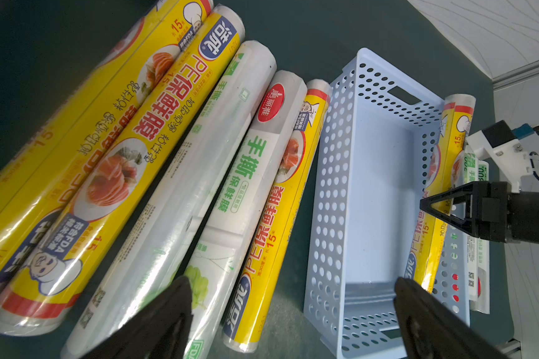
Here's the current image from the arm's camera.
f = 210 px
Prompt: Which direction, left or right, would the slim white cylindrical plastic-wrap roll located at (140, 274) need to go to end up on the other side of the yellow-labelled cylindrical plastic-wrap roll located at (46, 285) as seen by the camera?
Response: left

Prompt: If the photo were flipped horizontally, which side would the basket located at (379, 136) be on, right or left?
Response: left

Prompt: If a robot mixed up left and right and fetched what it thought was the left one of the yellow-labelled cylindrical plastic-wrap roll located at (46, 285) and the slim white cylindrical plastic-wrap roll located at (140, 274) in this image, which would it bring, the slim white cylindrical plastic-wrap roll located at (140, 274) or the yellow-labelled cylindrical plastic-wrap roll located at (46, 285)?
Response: the slim white cylindrical plastic-wrap roll

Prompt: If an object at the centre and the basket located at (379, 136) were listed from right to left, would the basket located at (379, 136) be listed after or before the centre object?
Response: before

